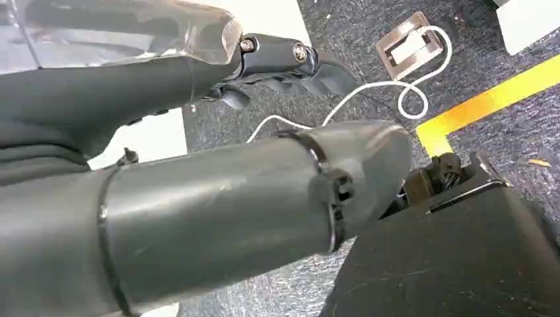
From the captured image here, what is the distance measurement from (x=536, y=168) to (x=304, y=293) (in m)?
0.606

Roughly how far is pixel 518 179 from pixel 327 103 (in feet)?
1.495

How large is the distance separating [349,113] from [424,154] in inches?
8.54

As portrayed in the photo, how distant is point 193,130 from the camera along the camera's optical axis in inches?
49.98

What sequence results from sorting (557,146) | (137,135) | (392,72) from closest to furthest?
(557,146) → (392,72) → (137,135)

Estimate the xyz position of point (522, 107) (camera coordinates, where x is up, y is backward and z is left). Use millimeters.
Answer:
(95, -512, -440)

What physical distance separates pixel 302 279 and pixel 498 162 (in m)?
0.555

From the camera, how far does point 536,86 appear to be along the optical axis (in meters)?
0.501

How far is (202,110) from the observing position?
1.240 meters

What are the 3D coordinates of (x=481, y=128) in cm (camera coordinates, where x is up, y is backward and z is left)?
(6.2, -55.0, -39.2)

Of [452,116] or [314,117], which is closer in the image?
[452,116]

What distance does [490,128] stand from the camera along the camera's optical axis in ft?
1.774

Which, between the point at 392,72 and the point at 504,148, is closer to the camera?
the point at 504,148

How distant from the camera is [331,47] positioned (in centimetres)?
80.1

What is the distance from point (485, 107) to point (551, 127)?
0.103 m

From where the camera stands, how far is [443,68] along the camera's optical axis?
60.0cm

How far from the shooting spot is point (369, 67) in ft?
2.355

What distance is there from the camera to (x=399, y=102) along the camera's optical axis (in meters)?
0.658

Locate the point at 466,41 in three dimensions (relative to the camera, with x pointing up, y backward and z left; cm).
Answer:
(24.3, -57.8, -38.2)

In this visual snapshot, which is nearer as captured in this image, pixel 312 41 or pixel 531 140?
pixel 531 140

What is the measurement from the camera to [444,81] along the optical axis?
0.597 metres

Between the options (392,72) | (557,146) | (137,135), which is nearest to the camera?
(557,146)

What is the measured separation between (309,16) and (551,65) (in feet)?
1.976
